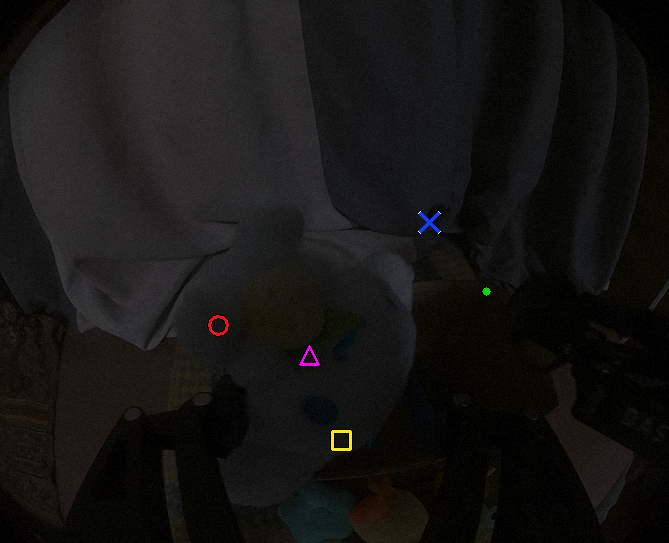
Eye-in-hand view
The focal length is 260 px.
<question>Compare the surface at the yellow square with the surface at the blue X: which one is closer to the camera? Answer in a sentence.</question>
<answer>Out of the surface at the yellow square and the surface at the blue X, closest to the camera is the surface at the yellow square.</answer>
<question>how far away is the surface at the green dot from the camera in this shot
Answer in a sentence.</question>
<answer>The distance from the camera to the surface at the green dot comes out to 23.1 centimetres.</answer>
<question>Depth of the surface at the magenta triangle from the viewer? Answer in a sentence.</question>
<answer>The camera is separated from the surface at the magenta triangle by 7.5 centimetres.</answer>
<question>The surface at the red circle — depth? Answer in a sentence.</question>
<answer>The distance from the camera to the surface at the red circle comes out to 6.7 centimetres.</answer>
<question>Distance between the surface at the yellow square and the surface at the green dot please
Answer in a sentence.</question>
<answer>The actual distance between the surface at the yellow square and the surface at the green dot is close to 22.6 centimetres.</answer>
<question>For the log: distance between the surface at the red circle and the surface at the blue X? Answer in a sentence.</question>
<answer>Measured in 3D, the distance from the surface at the red circle to the surface at the blue X is 42.9 centimetres.</answer>
